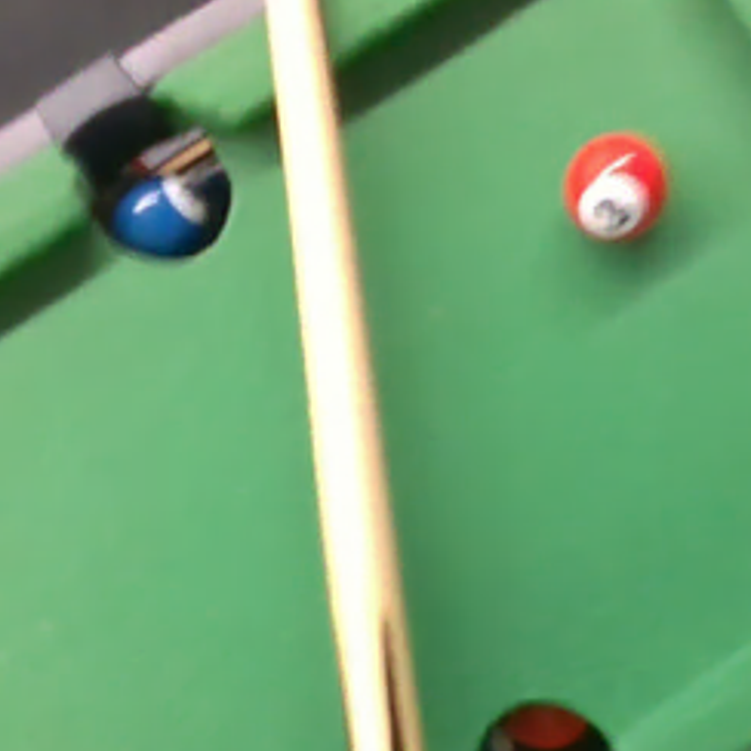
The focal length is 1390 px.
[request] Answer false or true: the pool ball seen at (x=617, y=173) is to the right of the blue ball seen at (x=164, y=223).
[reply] true
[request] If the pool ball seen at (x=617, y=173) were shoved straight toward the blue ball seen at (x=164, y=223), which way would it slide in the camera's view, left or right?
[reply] left
